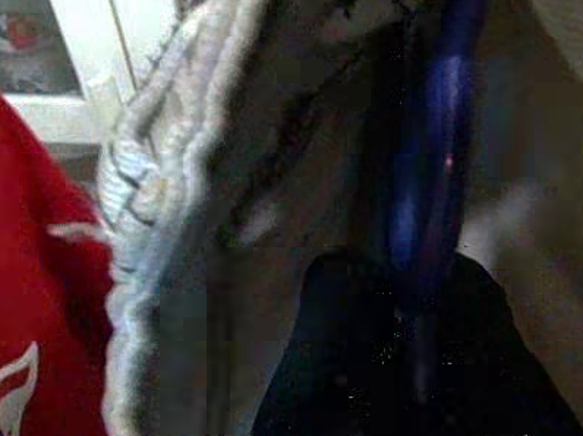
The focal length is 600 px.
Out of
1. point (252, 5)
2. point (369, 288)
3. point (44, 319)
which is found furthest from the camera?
point (44, 319)

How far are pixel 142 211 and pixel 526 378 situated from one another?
0.047m

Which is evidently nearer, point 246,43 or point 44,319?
point 246,43

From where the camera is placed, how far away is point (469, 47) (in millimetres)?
61

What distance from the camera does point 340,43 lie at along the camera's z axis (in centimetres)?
6.9

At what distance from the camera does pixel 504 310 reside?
0.075 metres

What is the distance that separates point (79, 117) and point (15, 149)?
0.437m

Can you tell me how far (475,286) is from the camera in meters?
0.079

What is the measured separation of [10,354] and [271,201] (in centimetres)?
23.5

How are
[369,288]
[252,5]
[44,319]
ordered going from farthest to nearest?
[44,319] → [369,288] → [252,5]

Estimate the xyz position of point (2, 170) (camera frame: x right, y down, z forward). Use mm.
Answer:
(-130, -21, 279)

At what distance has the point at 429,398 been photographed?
64mm

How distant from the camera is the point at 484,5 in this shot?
6.1cm

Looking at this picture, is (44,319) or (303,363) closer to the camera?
(303,363)

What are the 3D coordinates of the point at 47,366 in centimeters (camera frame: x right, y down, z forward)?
(-11.3, 7.0, 28.7)

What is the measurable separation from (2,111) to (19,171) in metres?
0.030

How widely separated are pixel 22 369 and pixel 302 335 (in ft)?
0.779

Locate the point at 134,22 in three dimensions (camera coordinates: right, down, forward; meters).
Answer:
(-0.153, -0.192, 0.596)

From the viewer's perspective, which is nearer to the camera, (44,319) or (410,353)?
(410,353)

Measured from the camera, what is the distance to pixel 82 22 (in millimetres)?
603

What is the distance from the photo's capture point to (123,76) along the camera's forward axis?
645 millimetres

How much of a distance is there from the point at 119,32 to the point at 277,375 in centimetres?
59.6

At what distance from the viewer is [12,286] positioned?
271 mm
